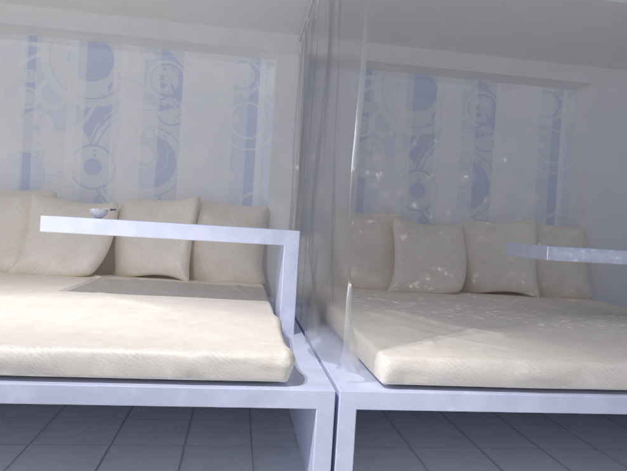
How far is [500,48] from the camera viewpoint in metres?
3.63

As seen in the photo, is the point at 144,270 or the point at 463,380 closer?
the point at 463,380

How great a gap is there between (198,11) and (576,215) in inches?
114

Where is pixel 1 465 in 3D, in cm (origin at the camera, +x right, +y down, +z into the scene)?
(-94, 69, 169)

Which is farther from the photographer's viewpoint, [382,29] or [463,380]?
[382,29]

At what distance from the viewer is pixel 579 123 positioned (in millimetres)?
4027

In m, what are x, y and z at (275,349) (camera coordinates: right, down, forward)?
(-0.11, 0.34, 1.67)

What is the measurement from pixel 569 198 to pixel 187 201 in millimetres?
2728

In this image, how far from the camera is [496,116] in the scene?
4.02 metres

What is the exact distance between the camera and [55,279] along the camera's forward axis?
306 cm

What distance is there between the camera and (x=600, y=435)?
2273mm

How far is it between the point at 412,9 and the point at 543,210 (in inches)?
73.0

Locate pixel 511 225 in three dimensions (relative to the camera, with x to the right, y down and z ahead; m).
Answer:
(1.33, -0.07, 3.75)

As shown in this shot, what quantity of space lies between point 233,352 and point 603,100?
11.3 ft

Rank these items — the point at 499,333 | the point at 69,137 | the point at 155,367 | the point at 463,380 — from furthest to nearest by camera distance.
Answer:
1. the point at 69,137
2. the point at 499,333
3. the point at 463,380
4. the point at 155,367

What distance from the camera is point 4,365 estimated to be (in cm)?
152

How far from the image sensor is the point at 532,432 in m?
2.25

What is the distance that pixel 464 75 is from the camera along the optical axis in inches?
153

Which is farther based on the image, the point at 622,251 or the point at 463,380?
the point at 622,251

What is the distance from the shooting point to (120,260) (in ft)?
11.1

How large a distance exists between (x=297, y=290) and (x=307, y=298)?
0.97 ft

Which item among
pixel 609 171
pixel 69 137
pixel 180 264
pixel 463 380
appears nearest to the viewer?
pixel 463 380

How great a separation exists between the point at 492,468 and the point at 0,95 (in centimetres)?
353
